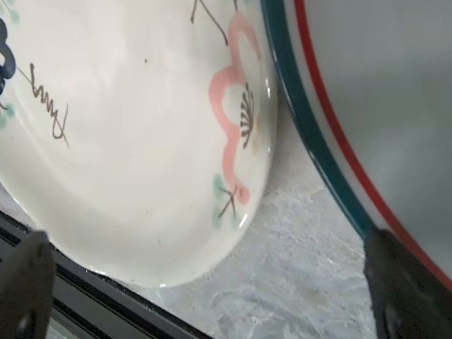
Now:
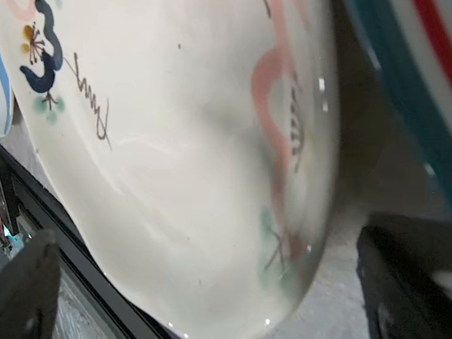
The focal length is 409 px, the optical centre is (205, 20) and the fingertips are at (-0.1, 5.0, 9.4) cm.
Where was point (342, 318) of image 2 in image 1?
[265, 248]
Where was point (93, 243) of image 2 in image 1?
[53, 234]
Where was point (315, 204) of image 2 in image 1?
[260, 166]
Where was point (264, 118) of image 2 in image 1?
[218, 113]
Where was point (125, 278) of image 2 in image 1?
[89, 256]
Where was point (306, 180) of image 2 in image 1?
[252, 151]
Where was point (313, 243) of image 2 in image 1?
[257, 190]
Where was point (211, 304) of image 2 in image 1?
[170, 255]
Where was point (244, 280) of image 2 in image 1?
[200, 229]
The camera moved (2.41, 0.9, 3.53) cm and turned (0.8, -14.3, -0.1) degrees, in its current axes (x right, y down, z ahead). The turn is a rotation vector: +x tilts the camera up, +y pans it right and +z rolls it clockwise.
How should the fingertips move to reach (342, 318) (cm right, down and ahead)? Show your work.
Match in image 1: (265, 248)
Lens distortion: small
Without the rotation = (265, 248) rotated by (-0.8, 14.3, 0.1) degrees = (376, 273)
Parallax in y = 273 - 318 = -45 px
Pixels from centre = 273 - 20 = 253 px
Depth = (focal length * move down - pixels from centre * move ahead) / parallax = (409 * 0.9 - 253 * 3.53) / (-45) = (368.1 - 893.09) / (-45) = -524.99 / (-45) = 11.7 cm
Right of the camera ≈ 3.9 cm
Down from the camera ≈ 8.0 cm
From the fingertips = (right, down, depth) - fingertips = (3.9, 8.0, 11.7) - (-0.1, 5.0, 9.4) = (4.0, 3.0, 2.3) cm
Is that point where the fingertips would close? no
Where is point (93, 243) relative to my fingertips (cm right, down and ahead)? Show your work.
Match in image 1: (53, 234)
Lens distortion: small
Without the rotation = (53, 234) rotated by (-0.8, 14.3, 0.1) degrees = (160, 229)
Parallax in x = 160 - 93 = 67 px
Pixels from centre = 160 - 205 = -45 px
Depth = (focal length * move right - pixels from centre * move ahead) / parallax = (409 * 2.41 - (-45) * 3.53) / 67 = (985.69 - (-158.85)) / 67 = 1144.54 / 67 = 17.1 cm
Right of the camera ≈ -4.7 cm
Down from the camera ≈ 8.8 cm
From the fingertips = (right, down, depth) - fingertips = (-4.7, 8.8, 17.1) - (-0.1, 5.0, 9.4) = (-4.6, 3.8, 7.7) cm
Is that point where the fingertips would close? no
